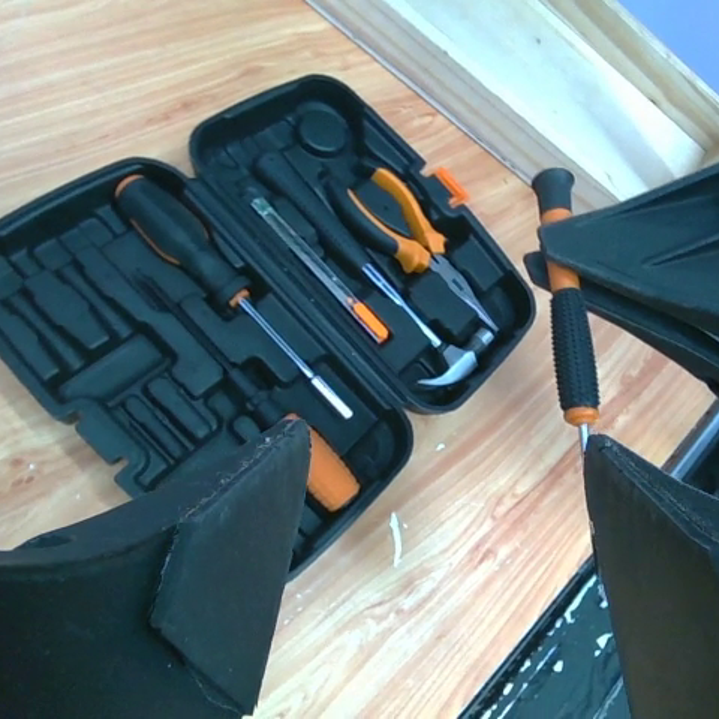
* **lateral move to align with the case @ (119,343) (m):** left 0.19
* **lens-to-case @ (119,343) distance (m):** 0.33
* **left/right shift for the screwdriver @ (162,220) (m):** left 0.17
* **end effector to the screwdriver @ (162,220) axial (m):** 0.20
